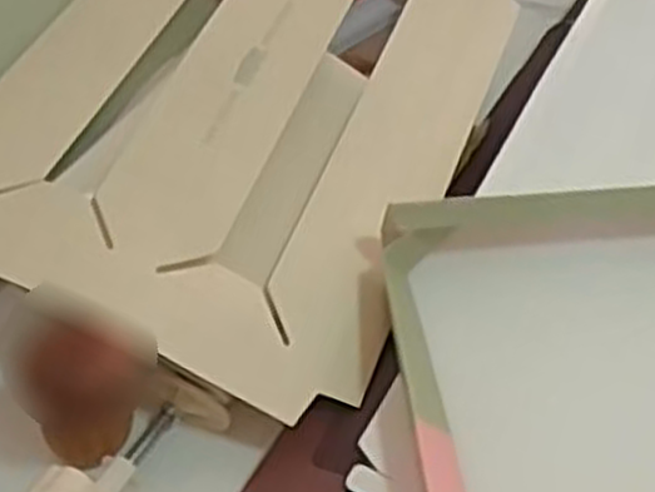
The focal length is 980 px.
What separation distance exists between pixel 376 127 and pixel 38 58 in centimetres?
23.9

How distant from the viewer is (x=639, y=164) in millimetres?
724

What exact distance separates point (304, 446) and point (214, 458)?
0.05m

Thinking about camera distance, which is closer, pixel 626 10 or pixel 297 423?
pixel 297 423

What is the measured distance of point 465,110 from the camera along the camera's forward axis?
70.5cm

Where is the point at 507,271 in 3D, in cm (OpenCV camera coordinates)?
(11.3, 1.6, 63.0)

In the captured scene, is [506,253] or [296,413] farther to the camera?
[506,253]

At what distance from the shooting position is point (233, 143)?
2.064ft

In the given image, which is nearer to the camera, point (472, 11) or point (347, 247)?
point (347, 247)

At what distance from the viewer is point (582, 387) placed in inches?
24.91

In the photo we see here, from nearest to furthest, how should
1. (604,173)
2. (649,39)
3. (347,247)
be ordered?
(347,247), (604,173), (649,39)

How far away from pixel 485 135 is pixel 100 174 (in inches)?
12.35

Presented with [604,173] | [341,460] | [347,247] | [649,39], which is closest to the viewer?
[341,460]

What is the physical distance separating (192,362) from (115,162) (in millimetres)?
142

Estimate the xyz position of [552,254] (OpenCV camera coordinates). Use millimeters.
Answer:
(142, 5, 631)

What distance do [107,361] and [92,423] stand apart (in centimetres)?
3.9

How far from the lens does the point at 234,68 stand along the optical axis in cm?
65.7

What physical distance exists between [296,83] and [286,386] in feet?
0.70

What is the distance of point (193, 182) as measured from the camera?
61.1 cm

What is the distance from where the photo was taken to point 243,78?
0.65 meters

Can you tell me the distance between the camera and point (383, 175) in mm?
656

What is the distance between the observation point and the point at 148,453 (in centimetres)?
57.6

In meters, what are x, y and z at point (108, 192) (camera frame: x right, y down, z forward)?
(-0.136, -0.033, 0.597)
